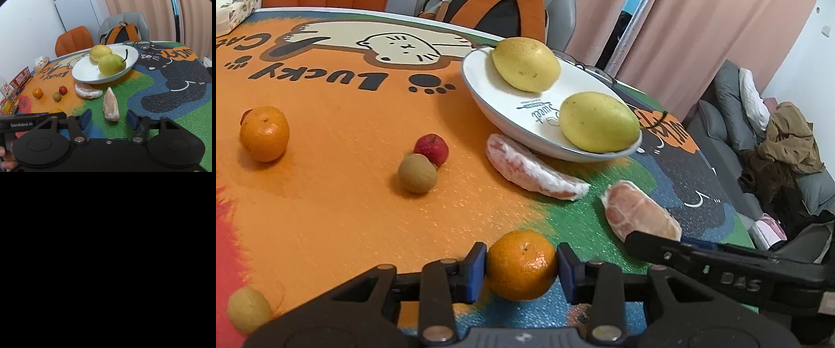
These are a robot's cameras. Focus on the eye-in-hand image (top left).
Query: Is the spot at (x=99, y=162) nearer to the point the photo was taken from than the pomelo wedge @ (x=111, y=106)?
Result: yes
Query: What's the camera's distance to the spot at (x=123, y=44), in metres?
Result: 0.414m
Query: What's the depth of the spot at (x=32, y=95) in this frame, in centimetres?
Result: 35.1cm
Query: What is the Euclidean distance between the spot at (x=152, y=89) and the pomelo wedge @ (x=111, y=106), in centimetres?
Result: 10.3cm
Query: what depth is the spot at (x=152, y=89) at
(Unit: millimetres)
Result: 199mm
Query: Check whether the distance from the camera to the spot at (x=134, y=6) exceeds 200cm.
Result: no
